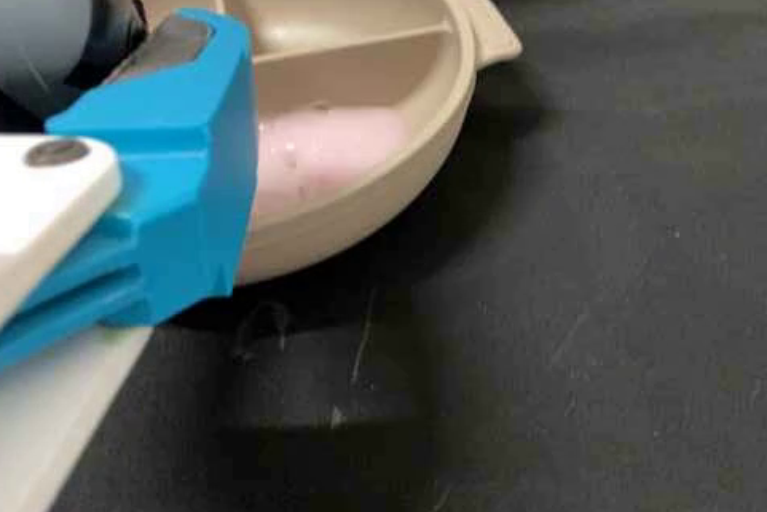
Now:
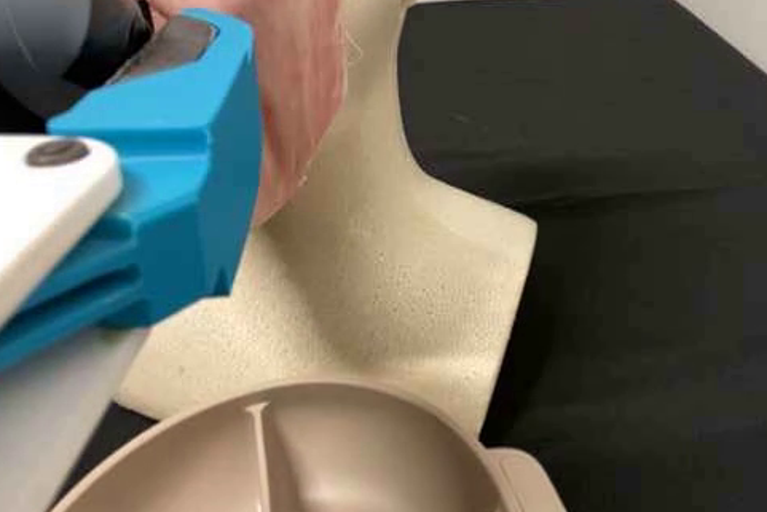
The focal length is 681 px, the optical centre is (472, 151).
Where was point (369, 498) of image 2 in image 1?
[329, 46]
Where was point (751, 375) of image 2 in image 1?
out of view
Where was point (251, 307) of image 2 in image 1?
out of view
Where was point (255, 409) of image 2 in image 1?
out of view
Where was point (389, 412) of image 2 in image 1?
out of view
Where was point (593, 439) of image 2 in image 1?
[550, 25]
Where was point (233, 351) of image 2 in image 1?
out of view
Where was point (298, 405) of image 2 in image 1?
out of view
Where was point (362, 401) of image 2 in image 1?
out of view
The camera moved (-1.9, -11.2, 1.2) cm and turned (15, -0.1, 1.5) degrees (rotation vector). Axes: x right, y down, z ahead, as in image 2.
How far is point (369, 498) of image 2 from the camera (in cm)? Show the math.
Same point in image 1: (329, 46)
Lens distortion: small
Without the rotation = (329, 46) rotated by (-15, 0.1, -1.5) degrees = (331, 229)
Shift in y = 229 - 498 = -269 px
Pixels from centre = 229 - 151 = 78 px
Depth = (focal length × move down - pixels from centre × move ahead) / shift = (681 × (-11.2) - 78 × 1.2) / (-269) = (-7627.2 - 93.6) / (-269) = -7720.8 / (-269) = 28.7 cm
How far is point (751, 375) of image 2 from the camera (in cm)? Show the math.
Same point in image 1: out of view, so can't triangulate
Depth by eye ≈ 36.0 cm
